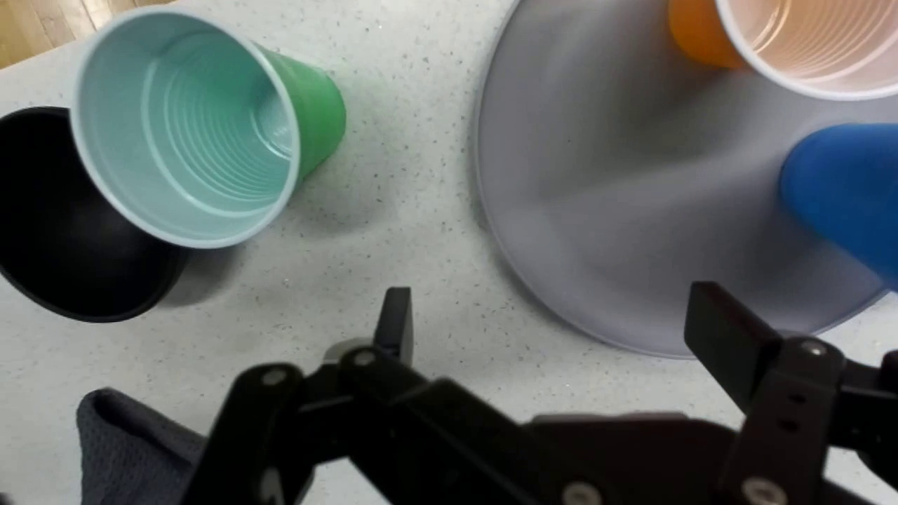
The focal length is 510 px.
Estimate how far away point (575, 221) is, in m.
0.311
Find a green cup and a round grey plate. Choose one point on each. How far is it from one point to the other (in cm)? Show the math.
Green cup: at (210, 118), depth ≈ 27.1 cm
Round grey plate: at (637, 141), depth ≈ 29.2 cm
Difference across the image ≈ 23.3 cm
Depth difference = 29.2 - 27.1 = 2.1 cm
Distance = sqrt(difference across the image^2 + depth difference^2) = sqrt(23.3^2 + 2.1^2) = 23.4 cm
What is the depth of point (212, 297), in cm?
35.8
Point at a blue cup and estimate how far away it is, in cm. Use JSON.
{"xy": [840, 169], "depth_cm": 23.8}
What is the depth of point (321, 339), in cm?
36.0
